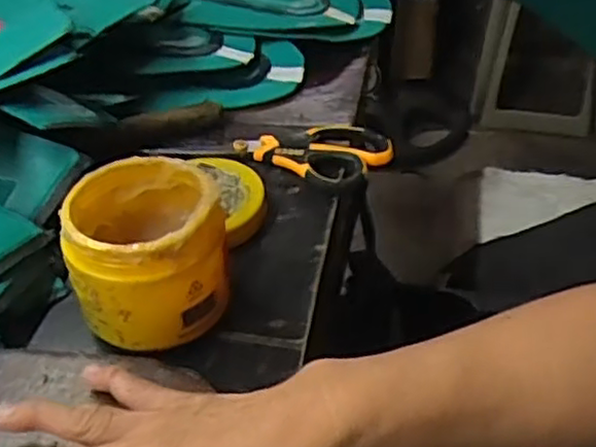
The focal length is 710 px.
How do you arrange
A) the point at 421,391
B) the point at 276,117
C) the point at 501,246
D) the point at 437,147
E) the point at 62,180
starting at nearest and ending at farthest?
the point at 421,391 < the point at 62,180 < the point at 276,117 < the point at 501,246 < the point at 437,147

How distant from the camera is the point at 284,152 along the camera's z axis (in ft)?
1.894

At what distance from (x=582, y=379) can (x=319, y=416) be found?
12.0 centimetres

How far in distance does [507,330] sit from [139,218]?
240 mm

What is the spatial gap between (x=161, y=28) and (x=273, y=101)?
0.464 ft

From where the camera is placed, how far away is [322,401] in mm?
310

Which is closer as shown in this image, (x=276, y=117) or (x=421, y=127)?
(x=276, y=117)

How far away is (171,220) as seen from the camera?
0.466 meters

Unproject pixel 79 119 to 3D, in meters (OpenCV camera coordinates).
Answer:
(-0.165, -0.078, 0.538)

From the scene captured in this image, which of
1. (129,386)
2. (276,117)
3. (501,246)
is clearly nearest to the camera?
(129,386)

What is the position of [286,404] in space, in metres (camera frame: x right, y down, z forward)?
(-0.005, 0.080, 0.318)

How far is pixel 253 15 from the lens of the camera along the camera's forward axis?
741mm

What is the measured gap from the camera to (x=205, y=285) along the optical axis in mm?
413

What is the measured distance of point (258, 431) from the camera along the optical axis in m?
0.307

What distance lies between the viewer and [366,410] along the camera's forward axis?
30.9 cm

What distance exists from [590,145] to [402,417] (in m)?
1.726

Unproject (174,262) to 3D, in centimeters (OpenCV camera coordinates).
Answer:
(-6.8, 2.1, 39.2)

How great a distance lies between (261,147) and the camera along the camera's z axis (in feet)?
1.929

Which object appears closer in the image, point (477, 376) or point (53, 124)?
point (477, 376)

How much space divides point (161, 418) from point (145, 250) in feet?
0.297

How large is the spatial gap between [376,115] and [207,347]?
1545 mm

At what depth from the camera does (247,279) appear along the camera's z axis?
0.480 meters

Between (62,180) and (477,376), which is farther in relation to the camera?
(62,180)
